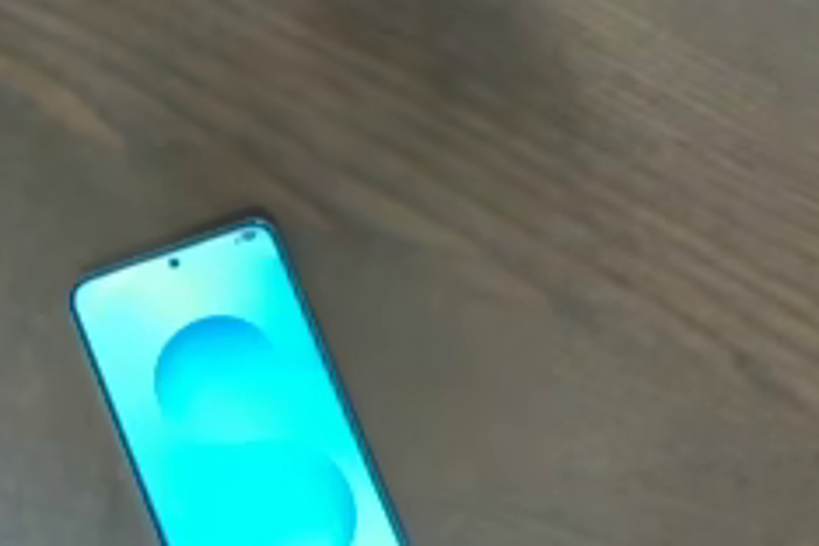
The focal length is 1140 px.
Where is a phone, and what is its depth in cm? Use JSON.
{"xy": [229, 411], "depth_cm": 36.4}
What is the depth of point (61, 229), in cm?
36.8
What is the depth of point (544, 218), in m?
0.438
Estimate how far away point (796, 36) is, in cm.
51.2
